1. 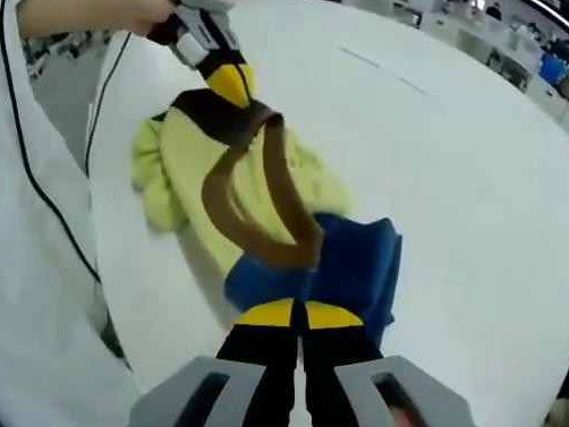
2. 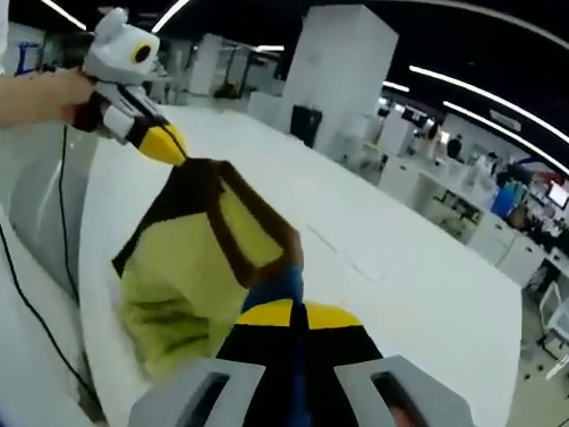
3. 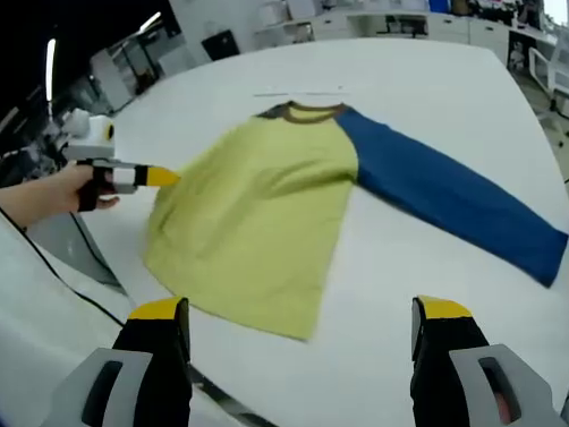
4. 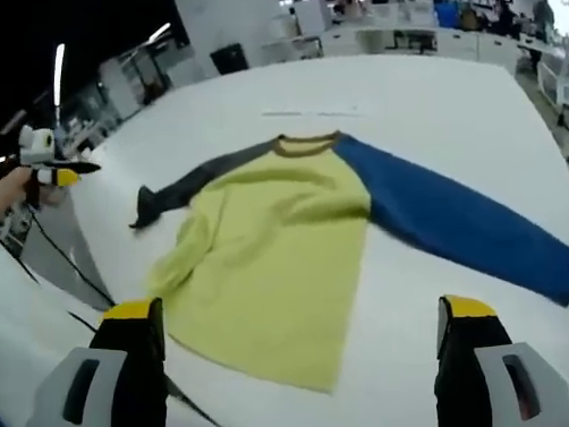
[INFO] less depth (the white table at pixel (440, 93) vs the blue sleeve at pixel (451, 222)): blue sleeve
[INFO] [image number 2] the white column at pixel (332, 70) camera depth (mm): 2707
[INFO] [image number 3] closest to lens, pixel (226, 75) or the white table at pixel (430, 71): white table at pixel (430, 71)
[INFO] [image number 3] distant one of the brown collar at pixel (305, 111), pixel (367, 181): brown collar at pixel (305, 111)
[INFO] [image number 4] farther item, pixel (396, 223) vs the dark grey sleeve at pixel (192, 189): dark grey sleeve at pixel (192, 189)
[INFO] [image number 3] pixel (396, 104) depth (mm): 401
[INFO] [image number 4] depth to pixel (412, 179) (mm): 300
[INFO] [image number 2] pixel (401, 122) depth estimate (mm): 2207
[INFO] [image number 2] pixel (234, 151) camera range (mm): 1057
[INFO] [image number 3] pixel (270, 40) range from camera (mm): 2361
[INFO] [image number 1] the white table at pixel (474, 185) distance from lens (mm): 237
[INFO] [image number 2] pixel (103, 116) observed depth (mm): 181
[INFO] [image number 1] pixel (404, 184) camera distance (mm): 241
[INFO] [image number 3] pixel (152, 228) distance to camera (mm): 381
